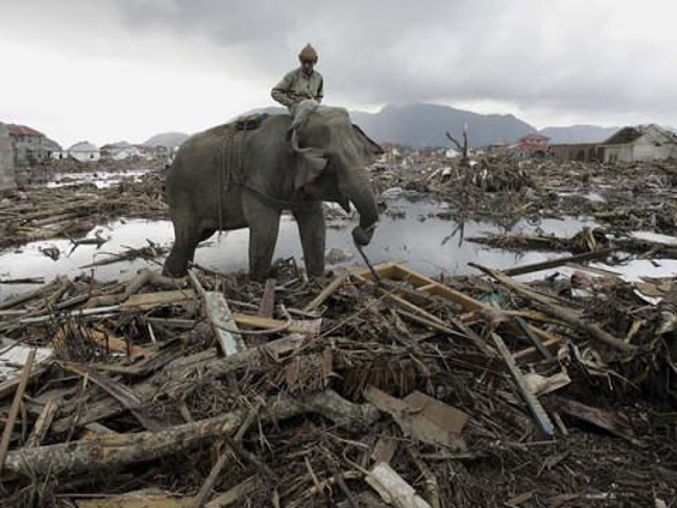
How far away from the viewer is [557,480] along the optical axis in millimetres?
2809

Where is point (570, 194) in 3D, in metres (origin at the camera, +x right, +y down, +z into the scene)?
(10.02, -2.61, 19.63)

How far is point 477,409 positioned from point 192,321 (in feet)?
8.15

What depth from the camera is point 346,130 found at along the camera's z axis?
4.82 m

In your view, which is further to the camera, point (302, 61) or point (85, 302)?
point (302, 61)

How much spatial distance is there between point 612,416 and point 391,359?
1.79m

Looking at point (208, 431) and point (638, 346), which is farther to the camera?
point (638, 346)

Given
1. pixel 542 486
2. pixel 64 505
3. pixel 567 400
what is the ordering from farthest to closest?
pixel 567 400 → pixel 542 486 → pixel 64 505

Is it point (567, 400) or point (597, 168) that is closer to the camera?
point (567, 400)

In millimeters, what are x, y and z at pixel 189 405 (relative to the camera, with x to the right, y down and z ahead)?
(-989, 1003, 2830)

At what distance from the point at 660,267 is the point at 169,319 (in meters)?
8.80

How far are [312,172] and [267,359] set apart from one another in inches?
93.2

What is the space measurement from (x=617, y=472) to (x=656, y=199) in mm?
18621

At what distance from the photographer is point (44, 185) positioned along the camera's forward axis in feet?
74.9

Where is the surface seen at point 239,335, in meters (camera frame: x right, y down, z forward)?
(-0.81, 0.66, 3.49)

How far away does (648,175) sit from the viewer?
85.3 ft

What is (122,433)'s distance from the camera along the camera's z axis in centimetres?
264

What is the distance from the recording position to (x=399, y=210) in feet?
51.5

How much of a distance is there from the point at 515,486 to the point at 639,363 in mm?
1740

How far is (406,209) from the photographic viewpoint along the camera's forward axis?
53.8ft

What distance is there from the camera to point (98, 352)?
11.3ft

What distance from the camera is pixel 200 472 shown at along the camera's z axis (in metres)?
2.61

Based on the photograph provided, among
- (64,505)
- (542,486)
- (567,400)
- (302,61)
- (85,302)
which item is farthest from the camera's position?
(302,61)
